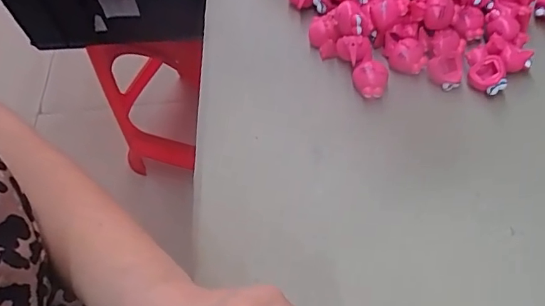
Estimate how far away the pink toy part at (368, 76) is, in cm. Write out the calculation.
Opposite edges: (370, 59), (370, 99)
Actual span ≈ 3.0 cm
Span in the image = 99 − 59 = 40 px
Focal length ≈ 470 px
Distance = focal length × actual span / span in the image = 470 × 3.0 / 40 = 35.2 cm
